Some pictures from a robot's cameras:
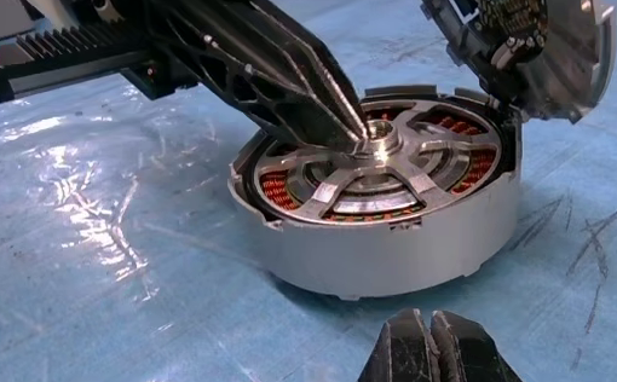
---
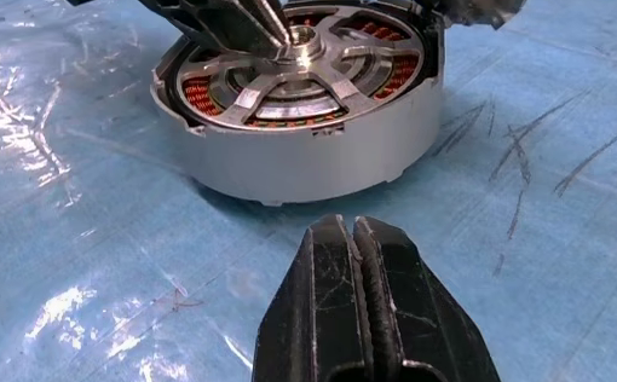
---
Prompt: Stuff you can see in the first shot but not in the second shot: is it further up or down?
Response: Up.

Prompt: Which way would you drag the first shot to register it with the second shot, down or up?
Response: Up.

